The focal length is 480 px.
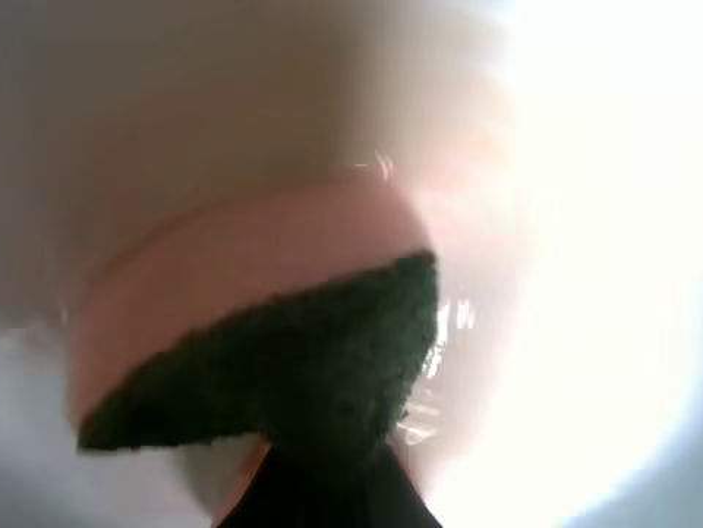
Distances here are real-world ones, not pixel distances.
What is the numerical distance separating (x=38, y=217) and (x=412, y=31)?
0.06 meters

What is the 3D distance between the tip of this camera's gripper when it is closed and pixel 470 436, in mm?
34

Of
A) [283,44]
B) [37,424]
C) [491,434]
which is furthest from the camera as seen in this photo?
[491,434]

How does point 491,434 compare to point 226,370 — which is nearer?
point 226,370

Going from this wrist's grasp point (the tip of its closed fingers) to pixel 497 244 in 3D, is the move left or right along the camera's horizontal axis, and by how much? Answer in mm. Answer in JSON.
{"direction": "right", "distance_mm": 31}

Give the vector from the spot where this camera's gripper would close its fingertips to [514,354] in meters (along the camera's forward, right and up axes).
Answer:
(0.002, 0.038, 0.016)

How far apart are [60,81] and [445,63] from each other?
2.10 inches

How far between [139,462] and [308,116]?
0.08 meters

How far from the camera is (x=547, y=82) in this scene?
0.238 feet

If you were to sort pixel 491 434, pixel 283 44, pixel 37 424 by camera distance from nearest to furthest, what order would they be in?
pixel 283 44 < pixel 37 424 < pixel 491 434

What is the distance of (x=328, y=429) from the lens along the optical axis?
0.218 feet

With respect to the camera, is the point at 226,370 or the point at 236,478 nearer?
the point at 226,370

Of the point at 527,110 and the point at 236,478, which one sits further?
the point at 236,478

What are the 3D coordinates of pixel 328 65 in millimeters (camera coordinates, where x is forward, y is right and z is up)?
(66, -3, 28)

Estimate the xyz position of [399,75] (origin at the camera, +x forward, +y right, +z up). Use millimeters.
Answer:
(69, 7, 27)

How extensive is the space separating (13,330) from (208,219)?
40mm

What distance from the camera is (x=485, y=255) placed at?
0.279 ft

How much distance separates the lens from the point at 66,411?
85mm

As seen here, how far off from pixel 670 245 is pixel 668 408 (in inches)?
1.76

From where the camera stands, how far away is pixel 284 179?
0.239ft

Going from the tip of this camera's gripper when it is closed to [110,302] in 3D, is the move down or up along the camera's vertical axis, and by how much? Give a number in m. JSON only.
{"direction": "up", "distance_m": 0.028}

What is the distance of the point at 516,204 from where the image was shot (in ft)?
0.27

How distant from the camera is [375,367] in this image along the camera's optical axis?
6.7 cm

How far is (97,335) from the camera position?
7.7cm

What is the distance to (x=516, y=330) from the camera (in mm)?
94

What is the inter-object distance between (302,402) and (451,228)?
38 mm

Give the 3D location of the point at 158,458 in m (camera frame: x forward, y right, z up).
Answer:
(0.094, -0.039, -0.039)
